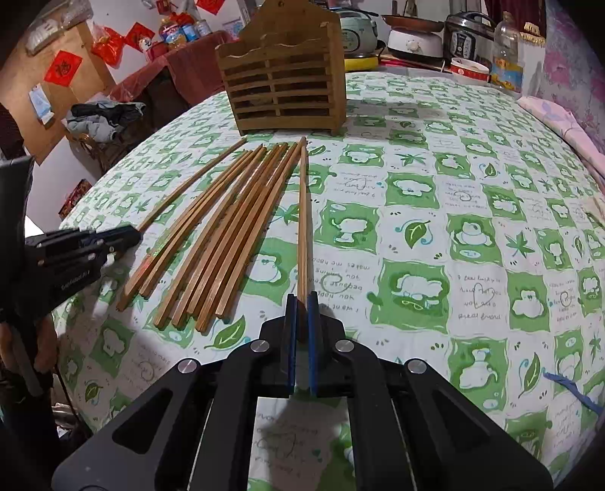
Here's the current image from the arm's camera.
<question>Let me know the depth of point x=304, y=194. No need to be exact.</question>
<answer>18 cm</answer>
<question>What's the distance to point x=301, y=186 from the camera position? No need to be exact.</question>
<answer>19 cm</answer>
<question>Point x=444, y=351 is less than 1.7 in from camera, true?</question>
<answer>Nope</answer>
